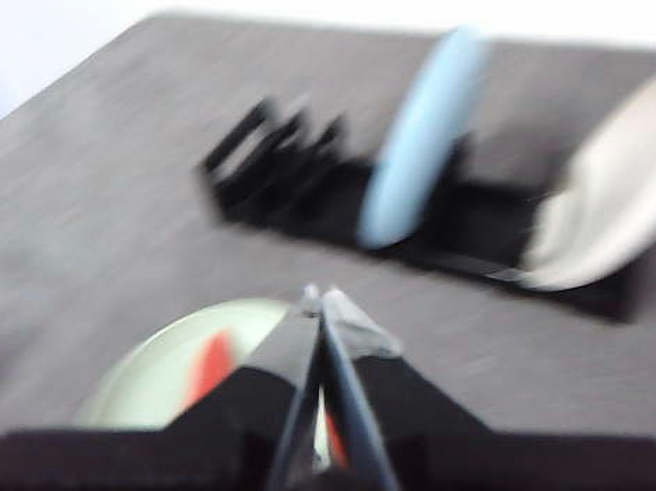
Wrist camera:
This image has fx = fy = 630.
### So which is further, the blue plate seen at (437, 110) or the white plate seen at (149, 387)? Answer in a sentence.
The white plate sits farther back.

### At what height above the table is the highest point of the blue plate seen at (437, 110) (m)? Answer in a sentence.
Its top is 0.20 m up.

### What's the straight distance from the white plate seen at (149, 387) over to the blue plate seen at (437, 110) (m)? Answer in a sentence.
That's roughly 0.32 m.

